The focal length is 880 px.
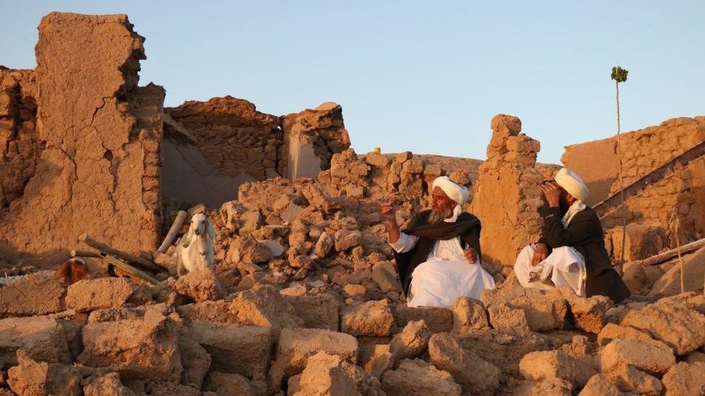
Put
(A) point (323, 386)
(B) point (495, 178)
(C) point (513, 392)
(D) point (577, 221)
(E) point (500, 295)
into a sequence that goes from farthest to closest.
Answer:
(B) point (495, 178)
(D) point (577, 221)
(E) point (500, 295)
(C) point (513, 392)
(A) point (323, 386)

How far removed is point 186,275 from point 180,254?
5.21 m

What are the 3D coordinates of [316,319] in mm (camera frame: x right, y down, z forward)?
(-179, 609, 4410)

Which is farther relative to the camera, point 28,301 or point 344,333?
point 28,301

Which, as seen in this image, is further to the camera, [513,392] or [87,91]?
[87,91]

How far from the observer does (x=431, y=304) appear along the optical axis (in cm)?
598

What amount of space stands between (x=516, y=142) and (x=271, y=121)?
22.3ft

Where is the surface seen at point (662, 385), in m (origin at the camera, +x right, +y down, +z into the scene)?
(1.39, 0.84, 3.94)

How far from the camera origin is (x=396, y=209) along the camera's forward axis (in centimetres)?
1167

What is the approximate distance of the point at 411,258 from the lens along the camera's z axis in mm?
6582

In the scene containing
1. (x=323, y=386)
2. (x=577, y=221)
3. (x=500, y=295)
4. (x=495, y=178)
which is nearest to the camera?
(x=323, y=386)

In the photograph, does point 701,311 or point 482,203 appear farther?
point 482,203

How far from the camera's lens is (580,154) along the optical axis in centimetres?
1532

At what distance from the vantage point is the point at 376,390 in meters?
3.47

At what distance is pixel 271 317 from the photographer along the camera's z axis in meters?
4.15

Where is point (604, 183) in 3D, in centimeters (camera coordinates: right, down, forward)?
(422, -24, 1471)

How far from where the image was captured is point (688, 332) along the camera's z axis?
4336 millimetres

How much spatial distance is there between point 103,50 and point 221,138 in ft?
13.2

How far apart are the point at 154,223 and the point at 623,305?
27.8 feet

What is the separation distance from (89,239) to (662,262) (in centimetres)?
684

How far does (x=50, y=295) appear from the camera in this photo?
206 inches

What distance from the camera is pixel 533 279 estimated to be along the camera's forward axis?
633cm

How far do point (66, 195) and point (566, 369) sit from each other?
10058 millimetres
